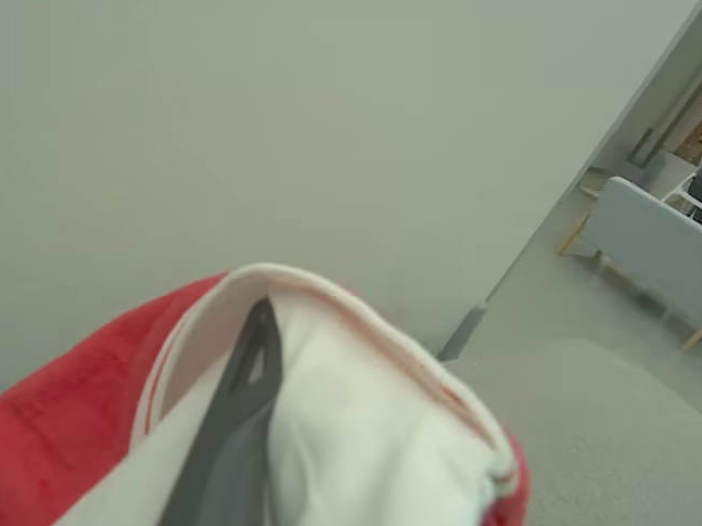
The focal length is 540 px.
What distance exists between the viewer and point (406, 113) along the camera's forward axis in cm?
67.7

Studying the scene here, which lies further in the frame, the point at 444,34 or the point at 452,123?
the point at 452,123

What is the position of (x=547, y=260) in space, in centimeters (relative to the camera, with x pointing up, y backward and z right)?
(0.8, -253.7, 86.3)

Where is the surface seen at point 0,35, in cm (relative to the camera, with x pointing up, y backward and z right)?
(17.6, -36.9, -26.7)

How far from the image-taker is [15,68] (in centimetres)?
38.8

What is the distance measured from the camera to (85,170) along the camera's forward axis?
0.474m

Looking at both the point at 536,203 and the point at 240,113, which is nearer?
the point at 240,113

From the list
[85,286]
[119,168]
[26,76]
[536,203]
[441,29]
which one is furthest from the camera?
[536,203]

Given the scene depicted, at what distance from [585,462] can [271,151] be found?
0.466 metres

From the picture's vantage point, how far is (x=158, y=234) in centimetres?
57.0

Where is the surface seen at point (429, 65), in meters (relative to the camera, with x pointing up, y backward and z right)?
(0.232, -0.647, 0.090)

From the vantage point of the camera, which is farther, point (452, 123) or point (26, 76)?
point (452, 123)

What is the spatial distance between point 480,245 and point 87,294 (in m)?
0.676

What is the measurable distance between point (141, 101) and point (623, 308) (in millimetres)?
2456

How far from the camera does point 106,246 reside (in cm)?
53.9

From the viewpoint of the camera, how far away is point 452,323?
1.133 m

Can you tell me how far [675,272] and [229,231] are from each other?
85.56 inches

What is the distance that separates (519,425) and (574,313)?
1.710 metres

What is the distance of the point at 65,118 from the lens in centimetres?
43.5

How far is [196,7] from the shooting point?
1.463 ft

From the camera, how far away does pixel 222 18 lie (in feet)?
1.533

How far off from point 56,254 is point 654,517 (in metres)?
0.650

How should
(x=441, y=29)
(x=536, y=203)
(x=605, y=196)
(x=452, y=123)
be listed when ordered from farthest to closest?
(x=605, y=196), (x=536, y=203), (x=452, y=123), (x=441, y=29)
